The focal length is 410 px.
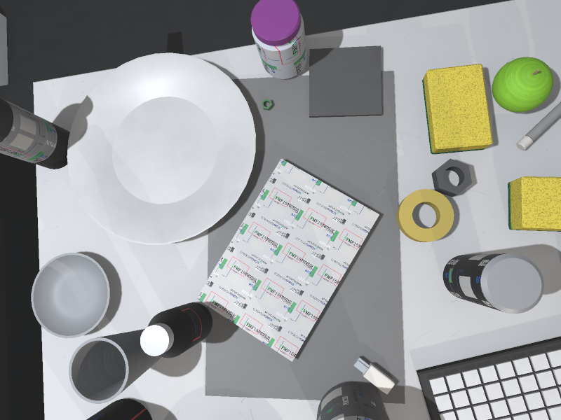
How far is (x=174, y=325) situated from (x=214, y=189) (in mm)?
181

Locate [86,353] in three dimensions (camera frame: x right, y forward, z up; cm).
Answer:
(-20.8, 43.9, -15.4)

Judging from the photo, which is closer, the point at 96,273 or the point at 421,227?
the point at 421,227

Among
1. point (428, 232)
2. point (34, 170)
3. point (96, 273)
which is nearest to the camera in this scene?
point (428, 232)

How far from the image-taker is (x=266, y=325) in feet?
1.63

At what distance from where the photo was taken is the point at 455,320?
0.49 metres

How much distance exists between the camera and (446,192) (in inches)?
19.49

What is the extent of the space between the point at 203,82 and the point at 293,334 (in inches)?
13.59

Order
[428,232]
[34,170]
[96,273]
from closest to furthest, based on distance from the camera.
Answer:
1. [428,232]
2. [96,273]
3. [34,170]

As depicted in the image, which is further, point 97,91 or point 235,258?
point 97,91

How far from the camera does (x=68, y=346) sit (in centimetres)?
54.1

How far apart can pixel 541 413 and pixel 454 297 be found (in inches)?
5.82

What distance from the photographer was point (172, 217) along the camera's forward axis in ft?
1.74

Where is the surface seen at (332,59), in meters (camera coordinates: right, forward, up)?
(0.067, 0.535, 0.198)

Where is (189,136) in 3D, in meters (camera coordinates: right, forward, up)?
(-0.122, 0.548, 0.098)

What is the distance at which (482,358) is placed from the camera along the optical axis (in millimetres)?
467

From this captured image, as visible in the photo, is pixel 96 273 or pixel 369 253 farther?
pixel 96 273

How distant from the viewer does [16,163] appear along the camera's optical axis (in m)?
0.75

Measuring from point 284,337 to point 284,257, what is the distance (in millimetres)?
95

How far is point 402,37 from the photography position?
21.08 inches

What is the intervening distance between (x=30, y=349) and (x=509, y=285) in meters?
0.77

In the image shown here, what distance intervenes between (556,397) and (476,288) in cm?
19.4

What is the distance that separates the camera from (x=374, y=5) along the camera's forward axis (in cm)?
140.5
